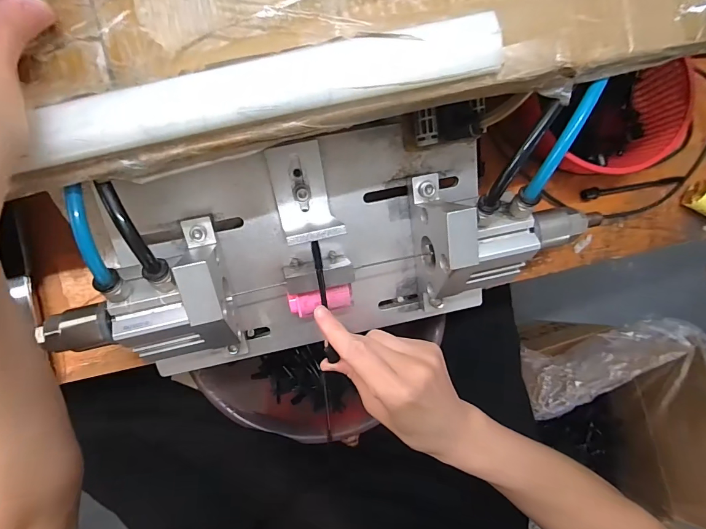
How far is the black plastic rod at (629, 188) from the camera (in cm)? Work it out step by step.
Endpoints: (579, 196), (684, 176)
Physical size ~ 9.9 cm
Size in pixels = sqrt((684 - 579)**2 + (196 - 176)**2) = 107 px
Focal length ~ 380 px
Distance from the camera = focal length * physical size / size in pixels = 380 * 9.9 / 107 = 35.2 cm
